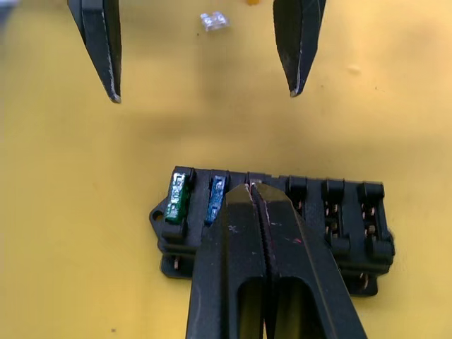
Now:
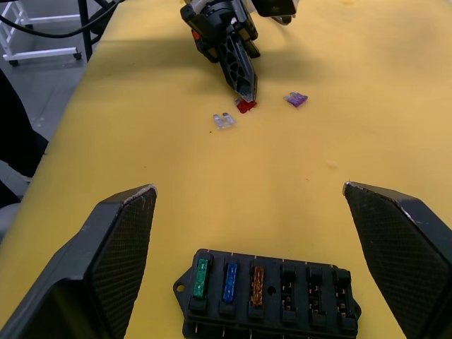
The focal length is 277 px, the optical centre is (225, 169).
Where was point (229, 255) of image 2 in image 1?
[216, 173]
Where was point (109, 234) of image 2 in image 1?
on the gripper
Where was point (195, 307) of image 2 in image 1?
[169, 234]
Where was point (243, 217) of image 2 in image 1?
[238, 131]
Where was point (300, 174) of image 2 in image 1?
[312, 80]
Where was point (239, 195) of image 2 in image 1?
[234, 106]
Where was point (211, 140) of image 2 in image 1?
[198, 44]
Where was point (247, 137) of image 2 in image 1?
[244, 39]
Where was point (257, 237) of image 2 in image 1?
[256, 154]
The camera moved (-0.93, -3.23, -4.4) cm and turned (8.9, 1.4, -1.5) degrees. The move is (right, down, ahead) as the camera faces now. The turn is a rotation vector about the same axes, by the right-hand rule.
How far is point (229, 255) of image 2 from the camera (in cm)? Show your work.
Match in image 1: (216, 173)
Lens distortion: small
Corrected for the turn = (216, 173) rotated by (-8.9, -1.4, 1.5) degrees = (208, 216)
Shift in y = 216 - 255 = -39 px
Pixels from centre = 216 - 169 = 47 px
Depth = (focal length * move down - pixels from centre * move ahead) / shift = (277 * (-3.23) - 47 * (-4.4)) / (-39) = (-894.71 - (-206.8)) / (-39) = -687.91 / (-39) = 17.6 cm
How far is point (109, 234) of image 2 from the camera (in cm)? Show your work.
Match in image 1: it moves with the camera, so can't triangulate
Depth by eye: about 6.5 cm
